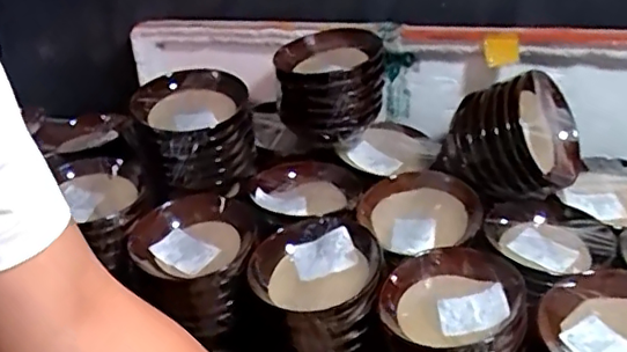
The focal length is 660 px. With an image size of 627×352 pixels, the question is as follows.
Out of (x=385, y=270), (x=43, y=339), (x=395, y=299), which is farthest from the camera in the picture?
(x=385, y=270)

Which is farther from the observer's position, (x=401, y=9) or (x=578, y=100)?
(x=401, y=9)

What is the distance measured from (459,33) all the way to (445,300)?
1.239 ft

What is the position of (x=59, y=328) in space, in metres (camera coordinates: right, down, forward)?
(-0.136, 0.081, 0.352)

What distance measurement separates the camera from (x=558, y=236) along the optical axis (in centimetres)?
76.5

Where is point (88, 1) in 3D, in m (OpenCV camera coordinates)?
(-0.388, -0.300, 1.134)

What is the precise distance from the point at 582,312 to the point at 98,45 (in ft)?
2.92

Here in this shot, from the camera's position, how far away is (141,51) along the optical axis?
1.04 m

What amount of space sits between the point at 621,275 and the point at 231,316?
405 mm

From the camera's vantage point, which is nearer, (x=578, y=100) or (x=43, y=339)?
(x=43, y=339)

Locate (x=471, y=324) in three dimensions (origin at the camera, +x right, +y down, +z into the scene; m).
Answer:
(0.154, 0.145, 0.642)

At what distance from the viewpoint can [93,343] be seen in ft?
1.18

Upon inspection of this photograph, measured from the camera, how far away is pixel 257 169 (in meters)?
0.88

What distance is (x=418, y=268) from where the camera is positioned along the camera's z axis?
698 mm

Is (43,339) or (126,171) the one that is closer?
(43,339)

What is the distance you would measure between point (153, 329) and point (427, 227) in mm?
465

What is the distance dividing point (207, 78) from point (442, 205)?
0.33 meters

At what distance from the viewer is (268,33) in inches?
37.87

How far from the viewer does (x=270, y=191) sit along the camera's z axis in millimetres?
843

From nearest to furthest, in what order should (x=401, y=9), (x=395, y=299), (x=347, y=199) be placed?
(x=395, y=299) → (x=347, y=199) → (x=401, y=9)

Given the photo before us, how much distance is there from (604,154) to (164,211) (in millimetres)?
589

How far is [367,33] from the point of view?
0.89 m

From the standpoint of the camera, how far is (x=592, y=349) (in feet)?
2.06
